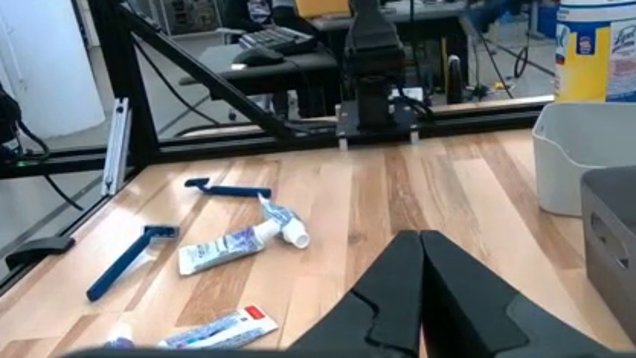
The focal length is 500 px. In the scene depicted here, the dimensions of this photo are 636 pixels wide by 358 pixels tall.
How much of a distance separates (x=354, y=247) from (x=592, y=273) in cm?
21.2

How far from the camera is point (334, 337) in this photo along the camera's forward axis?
2.45 inches

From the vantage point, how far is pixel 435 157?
0.67m

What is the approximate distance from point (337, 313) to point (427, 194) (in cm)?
51.1

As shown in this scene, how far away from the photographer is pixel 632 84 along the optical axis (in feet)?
1.98

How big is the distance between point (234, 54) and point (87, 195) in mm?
647

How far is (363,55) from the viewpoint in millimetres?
699

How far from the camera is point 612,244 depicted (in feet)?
1.04

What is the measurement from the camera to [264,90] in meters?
1.17

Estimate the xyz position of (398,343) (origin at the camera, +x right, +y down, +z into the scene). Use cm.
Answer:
(1.0, 2.0, 6.0)

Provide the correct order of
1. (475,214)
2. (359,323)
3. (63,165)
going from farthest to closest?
(63,165), (475,214), (359,323)

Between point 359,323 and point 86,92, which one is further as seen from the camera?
point 86,92

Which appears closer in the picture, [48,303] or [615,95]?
[48,303]

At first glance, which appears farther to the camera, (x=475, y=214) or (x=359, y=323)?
(x=475, y=214)

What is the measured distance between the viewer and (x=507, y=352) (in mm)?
57

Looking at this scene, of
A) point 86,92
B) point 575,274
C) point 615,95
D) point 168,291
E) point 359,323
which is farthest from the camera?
point 86,92

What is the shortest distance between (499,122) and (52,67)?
3.67 meters

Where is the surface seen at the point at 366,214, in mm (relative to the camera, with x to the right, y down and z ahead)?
(55, 38, 543)

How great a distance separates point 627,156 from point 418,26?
2.622ft

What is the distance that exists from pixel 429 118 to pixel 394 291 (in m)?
0.73

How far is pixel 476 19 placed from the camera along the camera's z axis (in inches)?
17.66

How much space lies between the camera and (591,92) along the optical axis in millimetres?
606

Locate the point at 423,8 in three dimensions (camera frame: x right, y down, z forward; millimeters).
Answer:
(275, -445, 1257)
